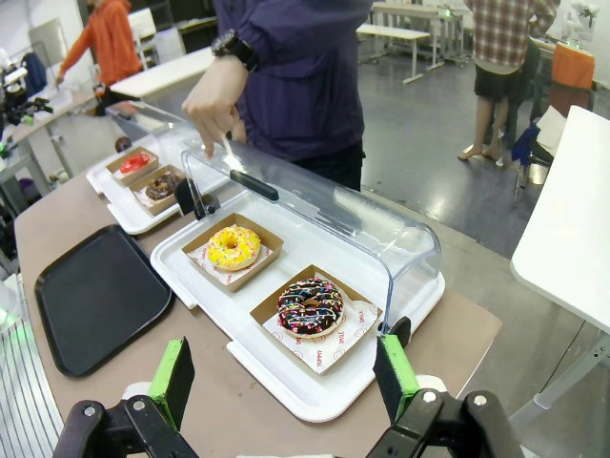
To reach the square brown cardboard holder at (270, 239), which way would the black tray at (100, 295) need to slide across the image, right or left?
Right
Compared with the black tray at (100, 295), is the yellow donut on the right or the left in the picture?
Right
Is the yellow donut slimmer than 4 cm? Return a boolean.
False
